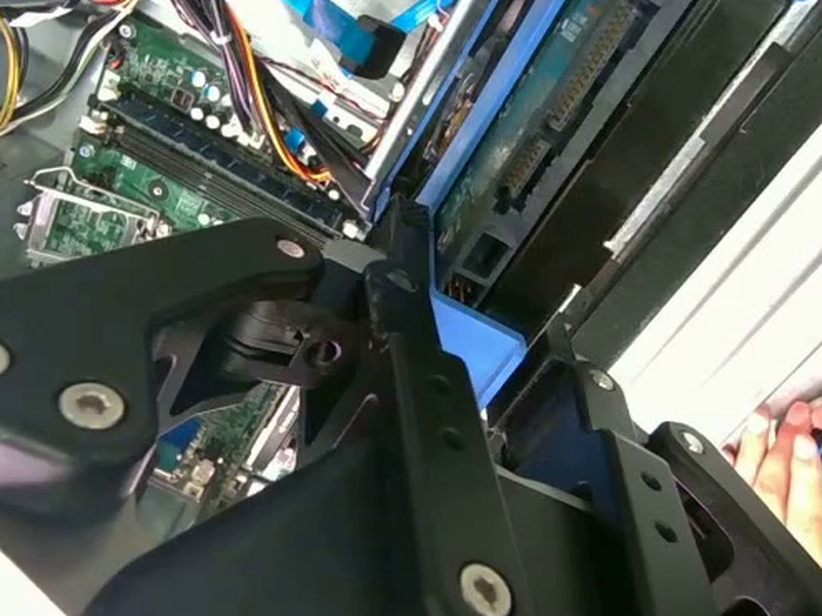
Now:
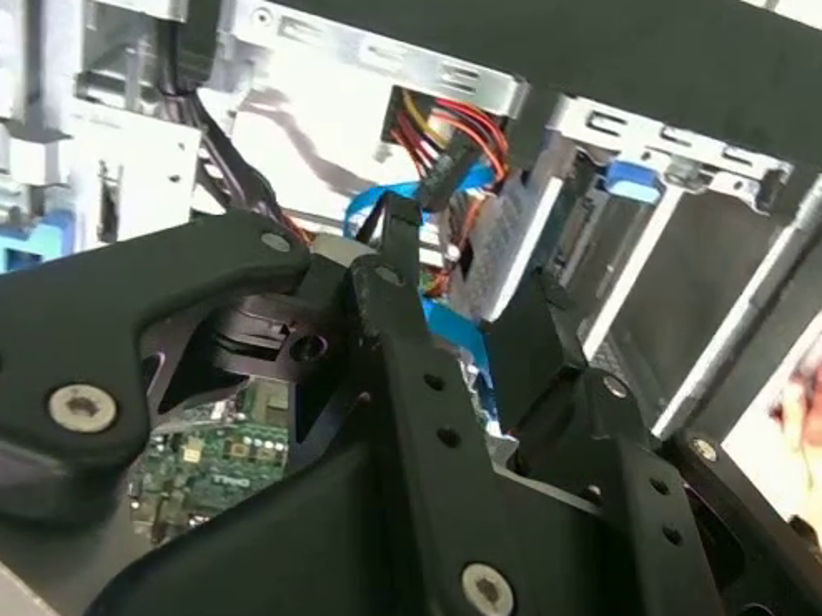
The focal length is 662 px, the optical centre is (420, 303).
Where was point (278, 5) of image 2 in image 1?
out of view
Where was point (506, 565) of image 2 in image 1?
on the gripper
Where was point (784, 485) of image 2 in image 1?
hidden
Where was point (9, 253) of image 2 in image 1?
out of view
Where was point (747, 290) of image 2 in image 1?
[706, 122]
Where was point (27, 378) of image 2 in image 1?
on the gripper
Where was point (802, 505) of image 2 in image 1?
hidden
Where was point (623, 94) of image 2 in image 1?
out of view
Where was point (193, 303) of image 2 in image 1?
on the gripper
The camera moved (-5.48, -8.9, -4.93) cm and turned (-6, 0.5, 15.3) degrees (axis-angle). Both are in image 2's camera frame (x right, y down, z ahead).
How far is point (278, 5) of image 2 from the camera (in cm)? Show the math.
Match in image 1: out of view, so can't triangulate
Depth ≈ 17.2 cm
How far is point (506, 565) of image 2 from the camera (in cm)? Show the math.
Match in image 1: it moves with the camera, so can't triangulate
Depth ≈ 6.9 cm
